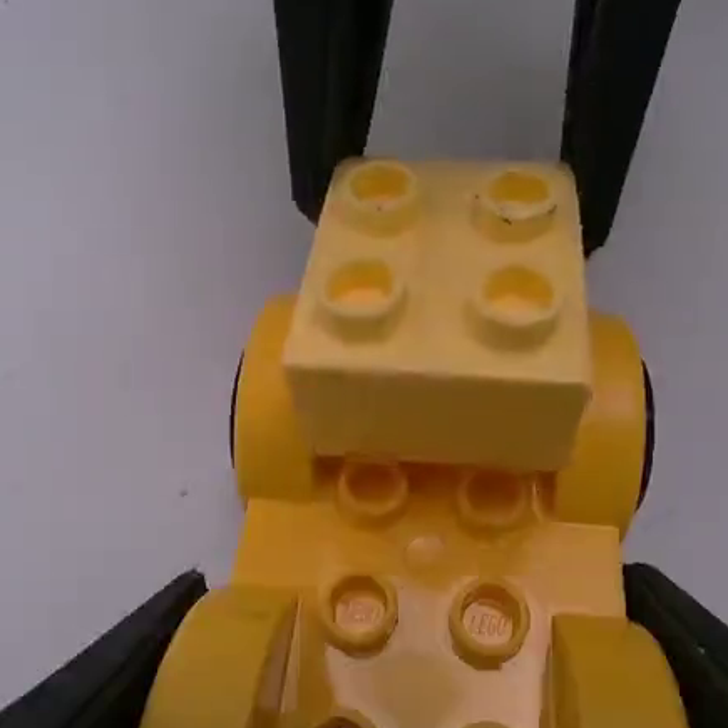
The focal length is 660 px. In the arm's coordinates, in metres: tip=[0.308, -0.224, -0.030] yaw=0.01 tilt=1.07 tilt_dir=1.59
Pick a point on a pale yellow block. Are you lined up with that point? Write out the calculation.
Pale yellow block: at (439, 320)
Where the gripper would land if lowered vertically: (416, 605)
Offset right in the image ≈ 0.003 m
Offset up in the image ≈ 0.020 m
Image right, in the arm's axes = (cos(yaw), sin(yaw)) = (cos(0.01), sin(0.01)) = (1.000, 0.010)
Image up, in the arm's axes = (-sin(yaw), cos(yaw)) = (-0.010, 1.000)
Move = offset right * image right + offset up * image up = 0.003 * (1.000, 0.010) + 0.020 * (-0.010, 1.000) = (0.003, 0.020) m
Target = tip + move = (0.308, -0.224) + (0.003, 0.020) = (0.311, -0.204) m
Length of the move = sqrt(0.003^2 + 0.020^2) = 0.02022 m
Lined up (within 0.02 m)? 0.02022 >= 0.02, so no
